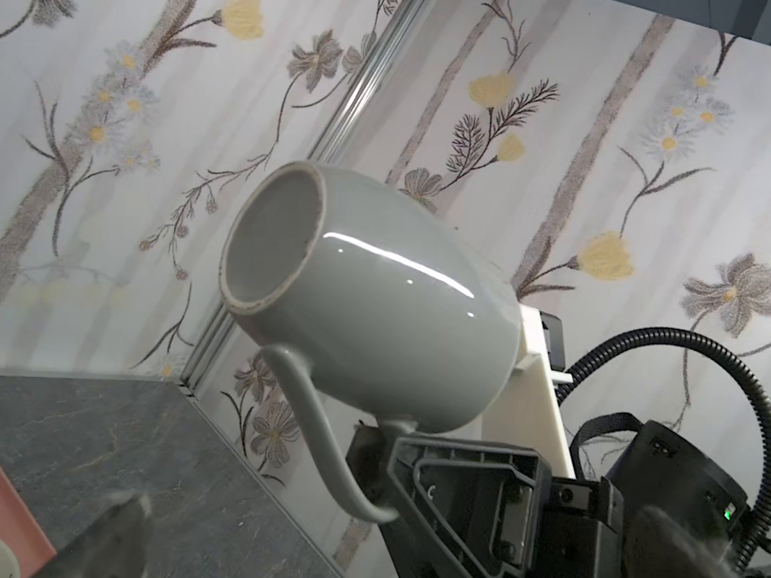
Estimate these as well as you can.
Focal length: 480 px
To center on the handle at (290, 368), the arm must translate left.
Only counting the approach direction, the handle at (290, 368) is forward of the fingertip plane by 0.066 m.
